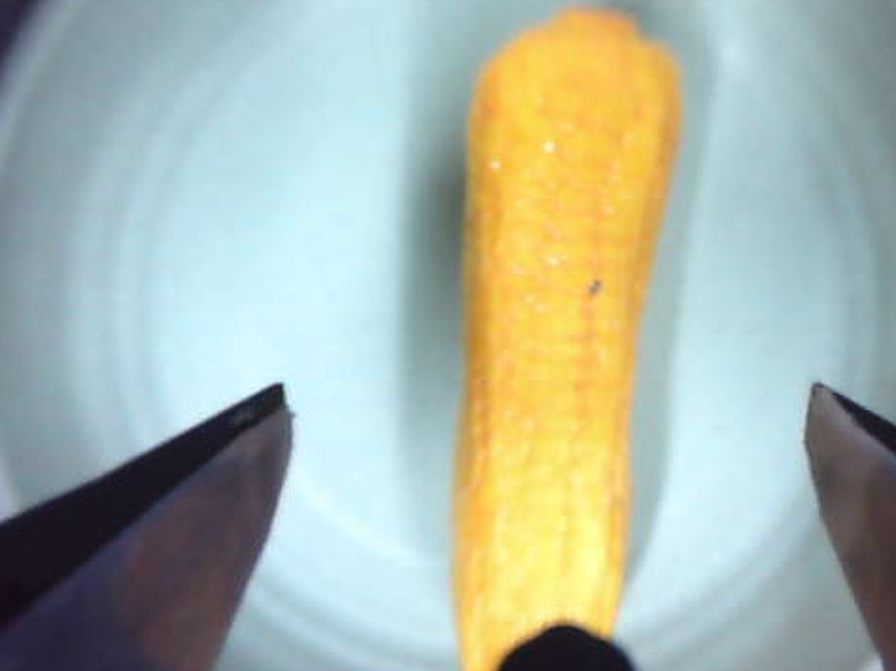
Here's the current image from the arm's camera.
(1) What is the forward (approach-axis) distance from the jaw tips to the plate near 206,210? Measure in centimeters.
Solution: 5.8
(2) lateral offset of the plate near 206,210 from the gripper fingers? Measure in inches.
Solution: left: 2.9
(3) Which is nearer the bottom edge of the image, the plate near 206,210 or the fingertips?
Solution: the fingertips
